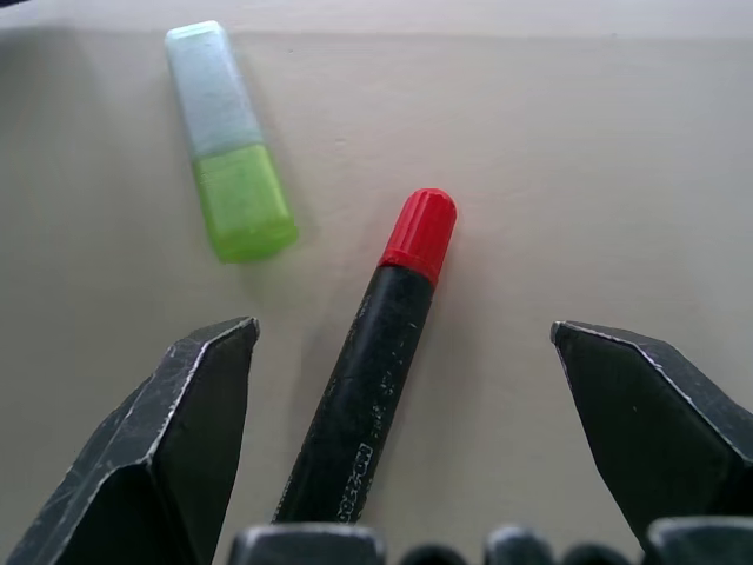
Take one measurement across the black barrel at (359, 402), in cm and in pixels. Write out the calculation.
Actual size ≈ 1.8 cm
Endpoints: (326, 389), (393, 416)
Size in pixels = √((393 − 326)² + (416 − 389)²) = 72 px
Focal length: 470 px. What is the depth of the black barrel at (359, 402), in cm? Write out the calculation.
Distance = focal length × actual size ÷ size in pixels = 470 × 1.8 ÷ 72 = 11.8 cm
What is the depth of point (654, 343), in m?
0.07
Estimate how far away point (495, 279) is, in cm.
14.0
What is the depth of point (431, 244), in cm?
13.8
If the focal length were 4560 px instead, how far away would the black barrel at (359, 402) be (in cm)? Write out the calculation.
Distance = focal length × actual size ÷ size in pixels = 4560 × 1.8 ÷ 72 = 114.0 cm
